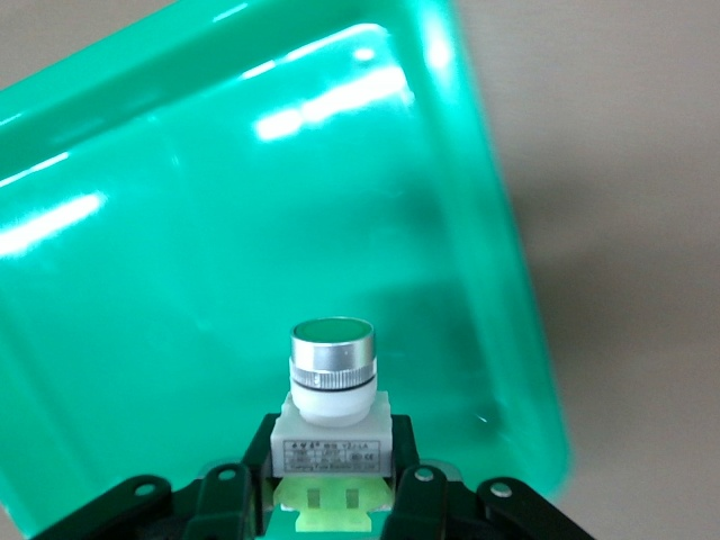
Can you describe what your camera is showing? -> My black gripper is holding a push button switch with a green top, a silver ring and a white body over a shiny green tray on a plain greyish-brown surface.
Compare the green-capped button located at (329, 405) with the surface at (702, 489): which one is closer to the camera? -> the green-capped button located at (329, 405)
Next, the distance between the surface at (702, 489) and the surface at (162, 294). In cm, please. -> 30.8 cm
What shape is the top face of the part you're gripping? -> Its top face is round.
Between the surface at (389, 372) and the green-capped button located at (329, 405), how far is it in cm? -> 10.7 cm
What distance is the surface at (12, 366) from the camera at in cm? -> 27.0 cm
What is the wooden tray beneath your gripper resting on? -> The tray looks like shiny plastic rather than wood, and it rests on a plain greyish-brown surface.
